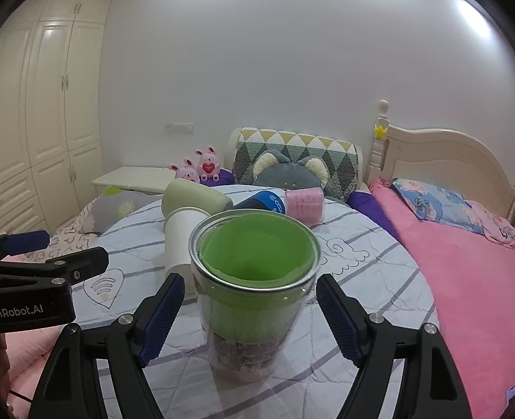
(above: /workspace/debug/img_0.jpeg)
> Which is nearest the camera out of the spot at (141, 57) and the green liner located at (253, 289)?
The green liner located at (253, 289)
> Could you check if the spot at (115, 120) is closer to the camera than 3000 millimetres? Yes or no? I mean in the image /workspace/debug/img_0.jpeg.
Yes
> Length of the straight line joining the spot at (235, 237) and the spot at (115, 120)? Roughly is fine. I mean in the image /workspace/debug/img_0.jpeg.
1934 millimetres
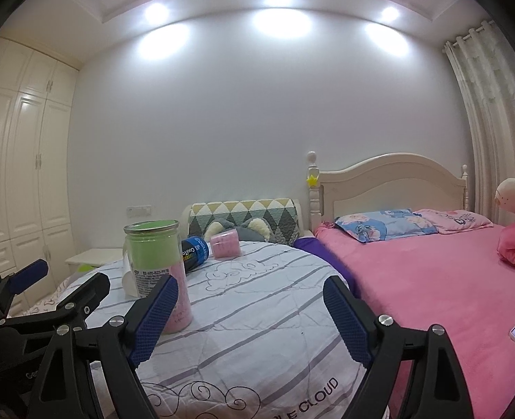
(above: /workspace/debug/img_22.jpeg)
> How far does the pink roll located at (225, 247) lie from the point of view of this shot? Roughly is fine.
489 millimetres
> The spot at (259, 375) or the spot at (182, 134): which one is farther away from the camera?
The spot at (182, 134)
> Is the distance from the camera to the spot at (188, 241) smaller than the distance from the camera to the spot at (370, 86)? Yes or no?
Yes
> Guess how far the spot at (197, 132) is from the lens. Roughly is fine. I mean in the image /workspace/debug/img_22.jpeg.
1382 millimetres
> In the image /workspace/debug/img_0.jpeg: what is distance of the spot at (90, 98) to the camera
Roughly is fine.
1263 millimetres
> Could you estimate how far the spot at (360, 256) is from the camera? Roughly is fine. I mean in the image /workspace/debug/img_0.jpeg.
302 millimetres
